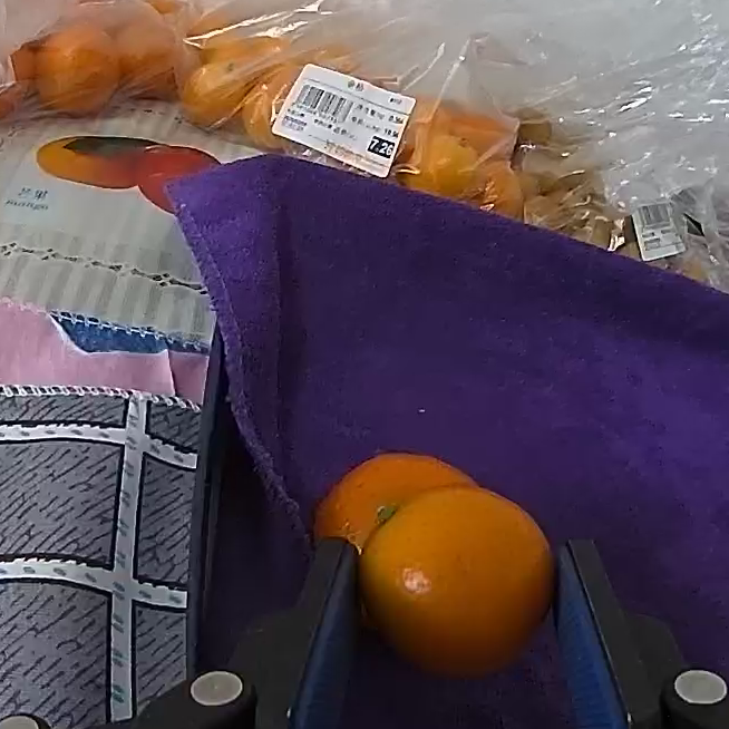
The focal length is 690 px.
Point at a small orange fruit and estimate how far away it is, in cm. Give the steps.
Pixel: (384, 483)
Edges: (313, 532), (441, 461)
Size in pixels = √((441 - 313)² + (532 - 461)²) = 146 px
Actual size ≈ 3.2 cm
Depth = focal length · actual size / size in pixels = 690 · 3.2 / 146 = 15.1 cm
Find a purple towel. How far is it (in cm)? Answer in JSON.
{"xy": [723, 447], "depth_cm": 26.1}
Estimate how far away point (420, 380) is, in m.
0.215
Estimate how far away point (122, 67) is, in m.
0.256
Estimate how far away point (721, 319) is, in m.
0.288
